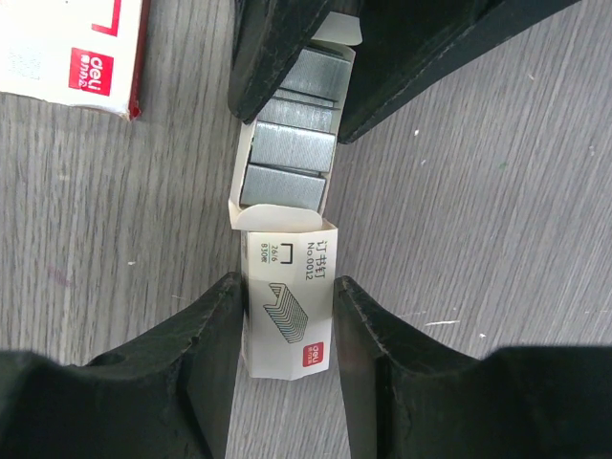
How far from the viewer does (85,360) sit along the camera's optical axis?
0.143m

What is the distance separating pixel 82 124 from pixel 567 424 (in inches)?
5.23

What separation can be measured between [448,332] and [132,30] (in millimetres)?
168

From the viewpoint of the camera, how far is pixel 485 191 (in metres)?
0.170

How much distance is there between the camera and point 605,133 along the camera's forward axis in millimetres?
179

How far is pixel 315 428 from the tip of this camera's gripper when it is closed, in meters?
0.078

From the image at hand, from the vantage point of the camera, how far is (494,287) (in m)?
0.188

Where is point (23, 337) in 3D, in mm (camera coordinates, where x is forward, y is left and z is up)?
(134, 95, -36)

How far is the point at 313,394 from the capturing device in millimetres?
177

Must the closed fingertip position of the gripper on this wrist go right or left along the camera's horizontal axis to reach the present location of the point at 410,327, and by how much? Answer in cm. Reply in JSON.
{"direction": "right", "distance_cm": 3.1}

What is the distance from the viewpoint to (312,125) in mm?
127

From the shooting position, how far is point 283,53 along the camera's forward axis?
95 millimetres

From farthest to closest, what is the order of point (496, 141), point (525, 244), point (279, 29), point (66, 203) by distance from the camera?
point (525, 244), point (496, 141), point (66, 203), point (279, 29)

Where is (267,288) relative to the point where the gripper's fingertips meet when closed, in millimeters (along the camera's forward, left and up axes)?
(-15, 5, 1)

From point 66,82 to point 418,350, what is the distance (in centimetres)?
10.5

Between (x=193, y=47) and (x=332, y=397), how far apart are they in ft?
0.483

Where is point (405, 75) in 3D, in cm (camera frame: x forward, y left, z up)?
(10.4, -2.5, 3.9)

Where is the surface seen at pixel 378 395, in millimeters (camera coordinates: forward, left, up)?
(67, -12, -27)

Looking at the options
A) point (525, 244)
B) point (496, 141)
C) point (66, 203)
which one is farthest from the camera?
point (525, 244)

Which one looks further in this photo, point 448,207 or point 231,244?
point 448,207

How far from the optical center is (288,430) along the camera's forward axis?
17.9 centimetres

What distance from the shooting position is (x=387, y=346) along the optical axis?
8.2 cm

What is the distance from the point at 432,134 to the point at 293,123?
60 mm

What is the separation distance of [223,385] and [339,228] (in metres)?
0.074

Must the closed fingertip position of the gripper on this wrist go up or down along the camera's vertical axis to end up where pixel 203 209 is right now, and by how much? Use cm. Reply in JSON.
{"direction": "up", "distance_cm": 2.6}

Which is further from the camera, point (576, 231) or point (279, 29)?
point (576, 231)

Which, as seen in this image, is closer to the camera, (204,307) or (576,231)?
(204,307)
